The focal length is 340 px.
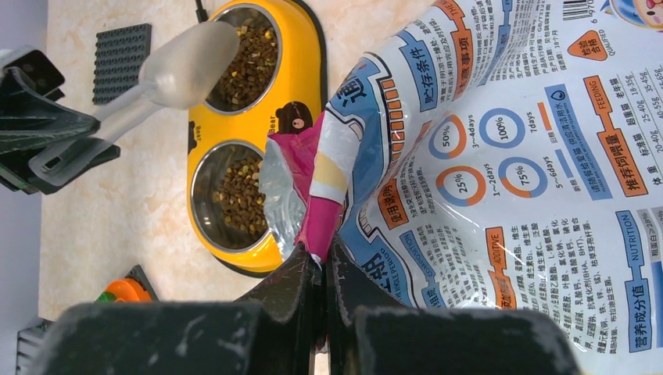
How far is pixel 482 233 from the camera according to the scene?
0.204 meters

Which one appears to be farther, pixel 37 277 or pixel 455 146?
pixel 37 277

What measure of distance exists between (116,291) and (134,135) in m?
0.255

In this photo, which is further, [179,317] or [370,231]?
[370,231]

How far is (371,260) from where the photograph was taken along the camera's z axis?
6.93 inches

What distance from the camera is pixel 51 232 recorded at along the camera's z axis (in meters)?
0.654

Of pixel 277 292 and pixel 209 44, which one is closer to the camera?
pixel 277 292

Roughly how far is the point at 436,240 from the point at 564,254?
0.072m

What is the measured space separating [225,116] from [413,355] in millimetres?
429

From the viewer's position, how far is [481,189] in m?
0.208

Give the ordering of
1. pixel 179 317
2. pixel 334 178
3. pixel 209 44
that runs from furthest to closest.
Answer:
pixel 209 44
pixel 334 178
pixel 179 317

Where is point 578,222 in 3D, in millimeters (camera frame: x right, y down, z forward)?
(143, 19, 195)

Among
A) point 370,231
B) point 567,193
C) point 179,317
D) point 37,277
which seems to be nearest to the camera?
point 179,317

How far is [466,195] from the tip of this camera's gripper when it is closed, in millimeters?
107

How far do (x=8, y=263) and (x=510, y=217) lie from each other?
90.4 cm

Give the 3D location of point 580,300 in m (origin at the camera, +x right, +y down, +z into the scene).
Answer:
(0.136, 0.061, 0.183)

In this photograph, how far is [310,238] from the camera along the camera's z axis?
115 mm

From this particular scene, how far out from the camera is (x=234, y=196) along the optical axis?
0.441m

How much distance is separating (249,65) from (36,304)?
72.6cm

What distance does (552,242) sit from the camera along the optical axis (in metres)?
0.194

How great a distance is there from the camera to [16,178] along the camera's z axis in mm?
286

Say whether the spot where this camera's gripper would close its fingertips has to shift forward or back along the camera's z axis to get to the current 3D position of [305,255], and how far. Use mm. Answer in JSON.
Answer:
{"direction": "back", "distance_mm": 39}

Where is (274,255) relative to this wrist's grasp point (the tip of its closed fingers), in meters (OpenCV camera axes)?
(-0.064, 0.059, 0.256)

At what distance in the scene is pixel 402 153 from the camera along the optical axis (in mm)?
161

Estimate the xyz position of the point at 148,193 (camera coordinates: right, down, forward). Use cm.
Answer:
(-29.5, 0.6, 54.3)

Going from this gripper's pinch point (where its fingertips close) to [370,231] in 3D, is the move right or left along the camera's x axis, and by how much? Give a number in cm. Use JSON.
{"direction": "right", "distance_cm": 2.5}

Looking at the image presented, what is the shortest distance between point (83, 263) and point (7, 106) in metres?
0.423
